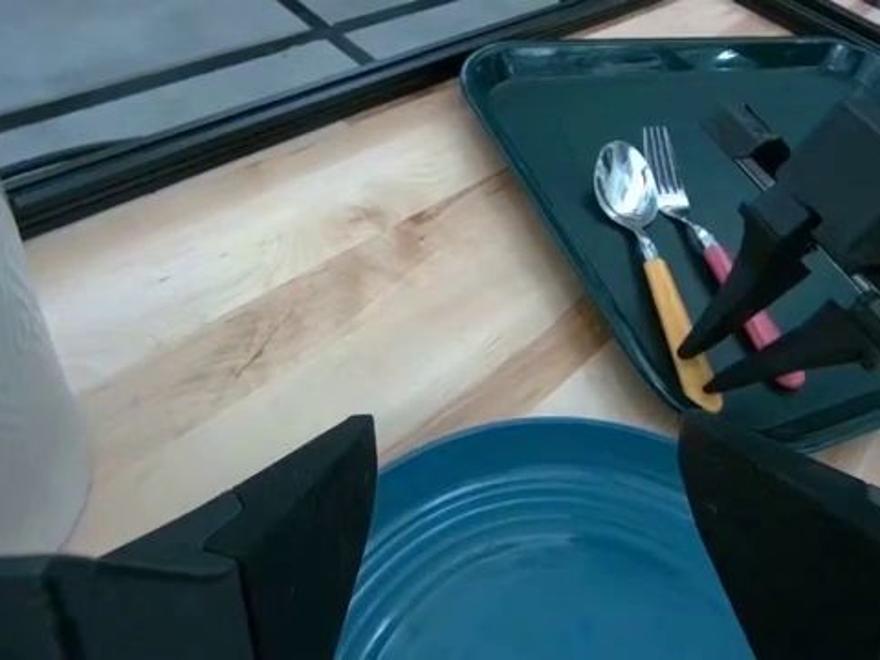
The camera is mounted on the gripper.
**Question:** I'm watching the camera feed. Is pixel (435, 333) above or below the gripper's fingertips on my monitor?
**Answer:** above

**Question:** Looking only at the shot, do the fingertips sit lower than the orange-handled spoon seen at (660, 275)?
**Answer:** yes

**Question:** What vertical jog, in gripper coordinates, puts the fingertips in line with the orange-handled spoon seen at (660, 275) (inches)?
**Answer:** 1 in down

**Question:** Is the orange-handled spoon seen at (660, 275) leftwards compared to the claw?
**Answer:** no

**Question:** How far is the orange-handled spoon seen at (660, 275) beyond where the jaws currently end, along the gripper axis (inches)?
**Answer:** 9 in

